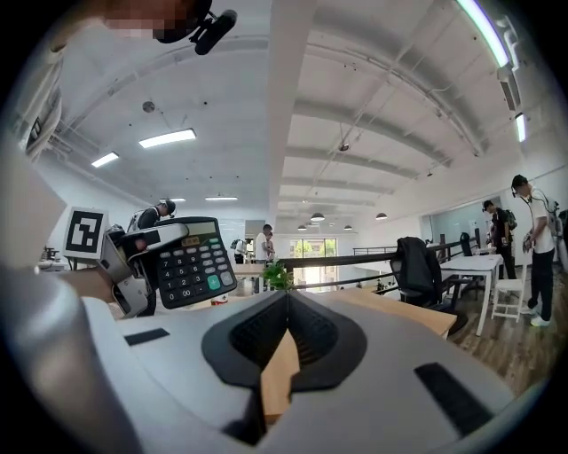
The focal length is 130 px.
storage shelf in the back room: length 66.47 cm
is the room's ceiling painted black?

No, it's white.

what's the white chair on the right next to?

It's next to the white table.

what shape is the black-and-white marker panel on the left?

It's roughly square.

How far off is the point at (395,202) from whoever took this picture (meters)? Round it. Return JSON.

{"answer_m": 5.3}

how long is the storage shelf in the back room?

The storage shelf is 66.47 cm long.

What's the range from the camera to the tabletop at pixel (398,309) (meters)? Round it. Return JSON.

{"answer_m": 0.5}

